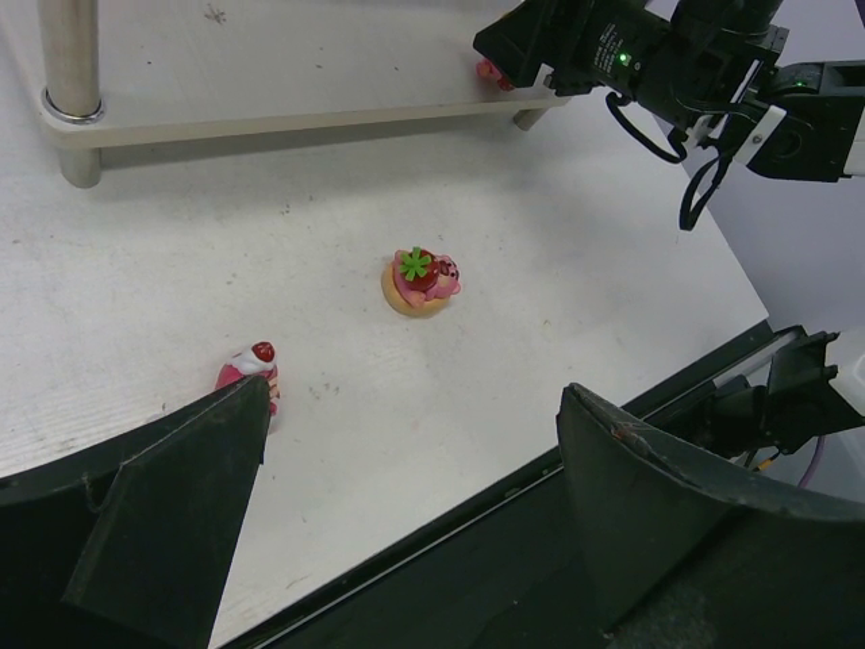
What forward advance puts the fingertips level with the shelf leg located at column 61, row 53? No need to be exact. Approx. 19 cm
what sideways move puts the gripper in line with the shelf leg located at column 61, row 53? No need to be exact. 18 cm left
